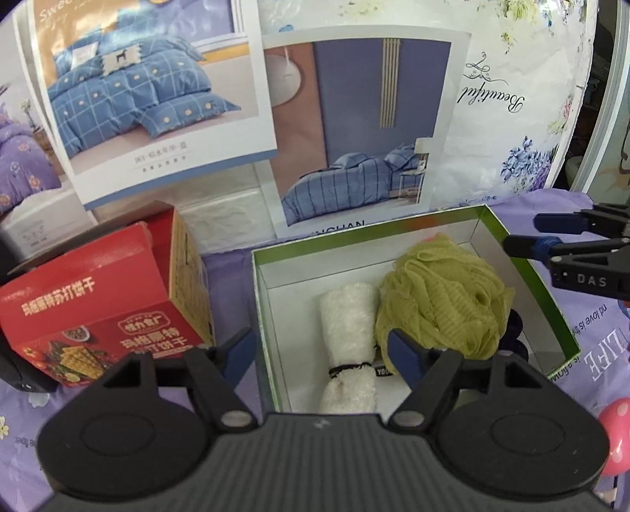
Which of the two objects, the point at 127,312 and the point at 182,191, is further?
the point at 182,191

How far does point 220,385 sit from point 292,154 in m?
0.249

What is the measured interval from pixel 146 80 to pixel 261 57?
9.5 centimetres

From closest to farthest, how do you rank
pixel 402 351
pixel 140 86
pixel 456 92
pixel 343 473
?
pixel 343 473 → pixel 402 351 → pixel 140 86 → pixel 456 92

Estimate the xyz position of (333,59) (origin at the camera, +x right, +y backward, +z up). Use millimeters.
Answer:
(7, -197, 164)

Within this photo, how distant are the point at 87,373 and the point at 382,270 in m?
0.362

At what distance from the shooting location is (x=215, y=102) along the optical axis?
199 mm

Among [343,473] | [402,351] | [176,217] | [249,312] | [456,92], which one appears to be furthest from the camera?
[249,312]

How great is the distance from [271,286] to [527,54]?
0.429 m

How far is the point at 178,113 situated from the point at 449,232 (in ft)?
1.025

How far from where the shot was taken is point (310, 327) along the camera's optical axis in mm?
298

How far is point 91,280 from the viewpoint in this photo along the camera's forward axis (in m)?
0.174

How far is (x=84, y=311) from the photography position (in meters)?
0.179

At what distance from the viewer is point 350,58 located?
19.7cm

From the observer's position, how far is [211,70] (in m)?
0.181

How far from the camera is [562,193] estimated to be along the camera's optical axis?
403 mm

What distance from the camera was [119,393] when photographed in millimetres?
58

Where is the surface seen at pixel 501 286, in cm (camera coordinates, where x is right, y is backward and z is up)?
(14.2, -20.4, -2.0)

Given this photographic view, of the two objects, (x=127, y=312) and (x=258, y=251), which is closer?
(x=127, y=312)

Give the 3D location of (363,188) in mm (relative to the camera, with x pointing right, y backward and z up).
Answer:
(45, -332, 85)

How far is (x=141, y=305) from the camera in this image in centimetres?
19.3

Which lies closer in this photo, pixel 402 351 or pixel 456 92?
pixel 402 351

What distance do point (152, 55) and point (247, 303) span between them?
26.6 cm
